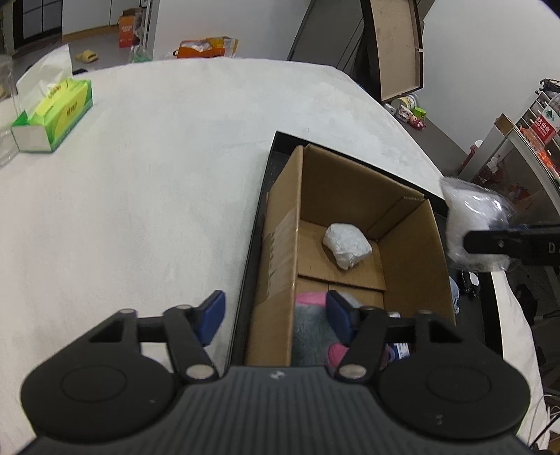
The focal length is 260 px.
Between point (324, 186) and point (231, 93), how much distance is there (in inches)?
12.38

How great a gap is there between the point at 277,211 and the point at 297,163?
0.133 ft

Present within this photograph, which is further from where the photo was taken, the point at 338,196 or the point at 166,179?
the point at 166,179

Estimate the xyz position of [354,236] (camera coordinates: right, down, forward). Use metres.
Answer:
(0.081, 0.003, 0.263)

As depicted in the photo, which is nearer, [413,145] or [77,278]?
[77,278]

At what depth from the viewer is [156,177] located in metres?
0.283

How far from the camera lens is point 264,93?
467mm

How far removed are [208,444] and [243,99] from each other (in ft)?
1.613

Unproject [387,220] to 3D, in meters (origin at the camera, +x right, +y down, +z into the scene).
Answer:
(0.127, -0.014, 0.280)

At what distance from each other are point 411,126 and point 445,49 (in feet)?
1.532

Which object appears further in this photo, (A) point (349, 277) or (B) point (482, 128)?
(B) point (482, 128)

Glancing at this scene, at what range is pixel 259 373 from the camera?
58 millimetres

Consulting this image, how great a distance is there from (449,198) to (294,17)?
170.6 centimetres

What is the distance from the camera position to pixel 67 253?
20.1 centimetres

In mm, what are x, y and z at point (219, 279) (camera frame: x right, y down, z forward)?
(-53, 44, 238)

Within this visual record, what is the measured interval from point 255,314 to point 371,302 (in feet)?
0.465

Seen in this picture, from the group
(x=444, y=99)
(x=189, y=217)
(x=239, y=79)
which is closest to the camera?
(x=189, y=217)

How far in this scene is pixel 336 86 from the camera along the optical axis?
1.932 ft

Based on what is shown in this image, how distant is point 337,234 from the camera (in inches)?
10.25

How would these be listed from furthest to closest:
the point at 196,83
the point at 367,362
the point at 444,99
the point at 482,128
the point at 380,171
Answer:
the point at 444,99
the point at 482,128
the point at 196,83
the point at 380,171
the point at 367,362

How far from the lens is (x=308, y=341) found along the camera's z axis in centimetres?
14.4

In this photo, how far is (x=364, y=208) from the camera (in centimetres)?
26.7

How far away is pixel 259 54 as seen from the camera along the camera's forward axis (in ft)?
4.563
